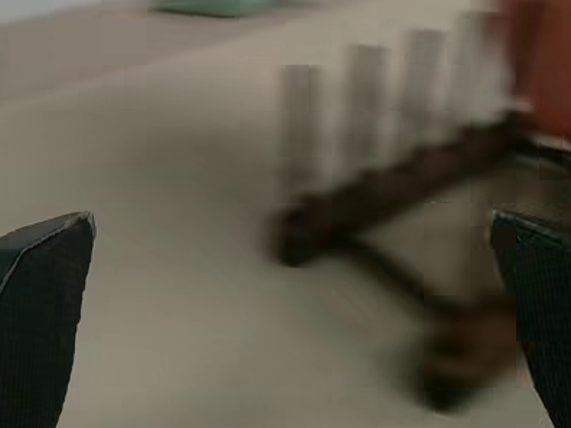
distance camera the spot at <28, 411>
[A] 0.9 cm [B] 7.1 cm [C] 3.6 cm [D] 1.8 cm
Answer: B
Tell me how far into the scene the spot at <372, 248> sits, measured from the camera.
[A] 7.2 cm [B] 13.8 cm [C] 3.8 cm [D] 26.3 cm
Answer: D
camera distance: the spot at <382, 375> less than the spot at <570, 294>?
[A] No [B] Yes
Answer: A
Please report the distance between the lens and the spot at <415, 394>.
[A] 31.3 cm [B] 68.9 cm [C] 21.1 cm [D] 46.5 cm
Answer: C
